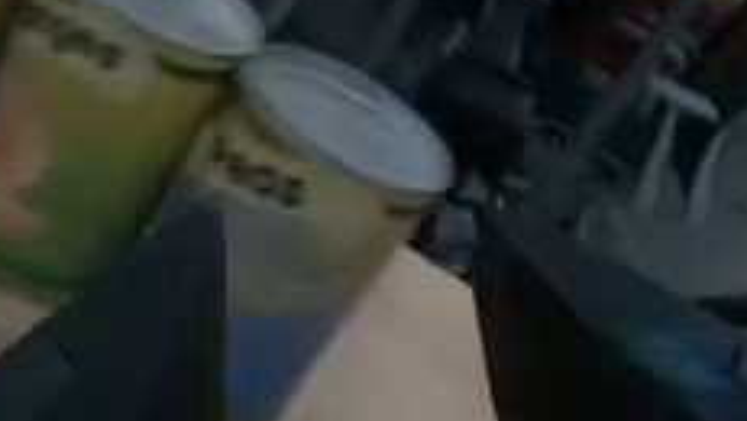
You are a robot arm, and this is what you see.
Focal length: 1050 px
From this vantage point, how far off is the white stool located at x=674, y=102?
321.7 cm.
